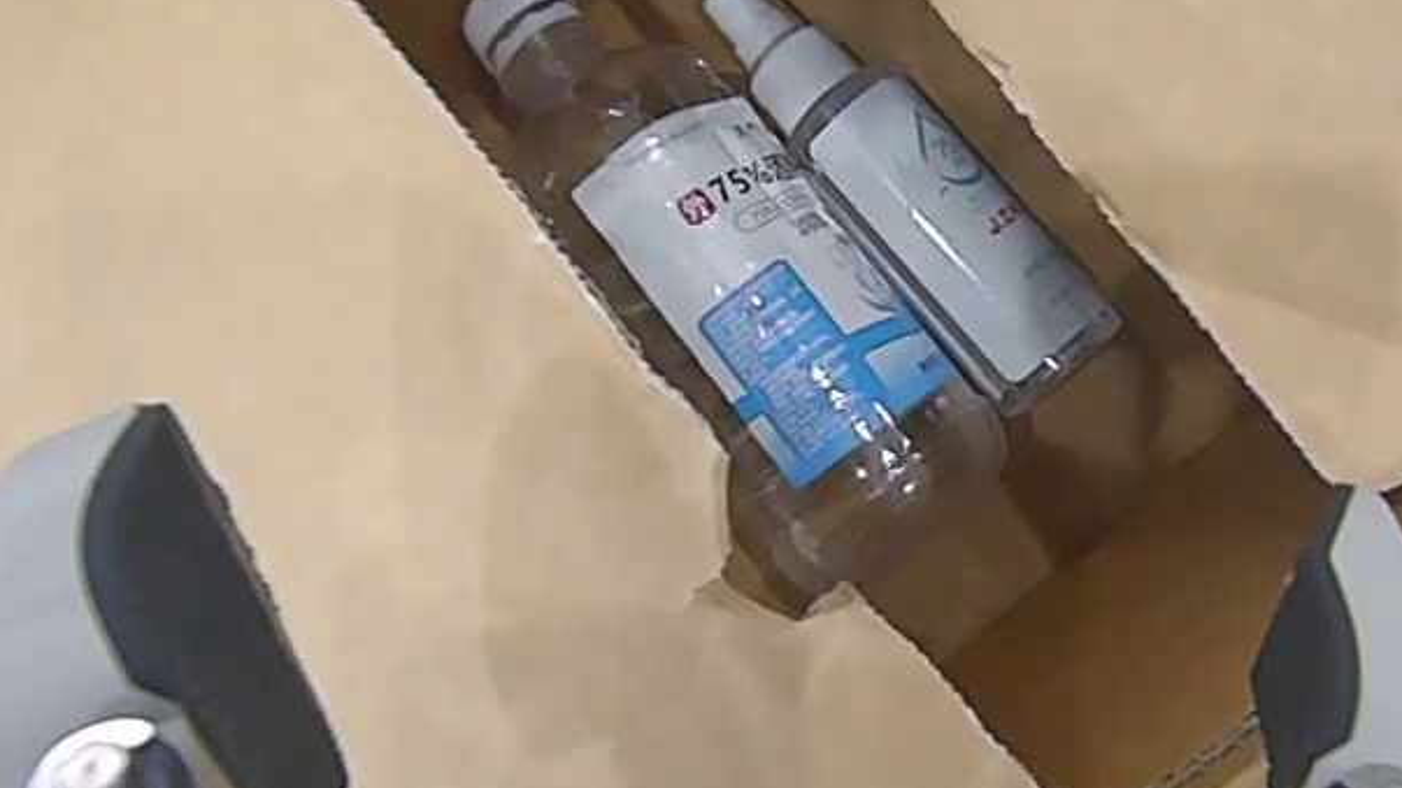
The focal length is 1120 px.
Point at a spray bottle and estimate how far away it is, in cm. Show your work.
Location: (942, 228)
Endpoints: (851, 219), (956, 131)
Span in pixels = sqrt((956 - 851)**2 + (219 - 131)**2) = 137 px
Actual span ~ 3.6 cm
Distance from the camera = focal length * actual span / span in pixels = 1120 * 3.6 / 137 = 29.4 cm
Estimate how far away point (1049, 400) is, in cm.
31.1
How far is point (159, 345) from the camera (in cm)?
17.9
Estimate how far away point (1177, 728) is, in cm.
17.8
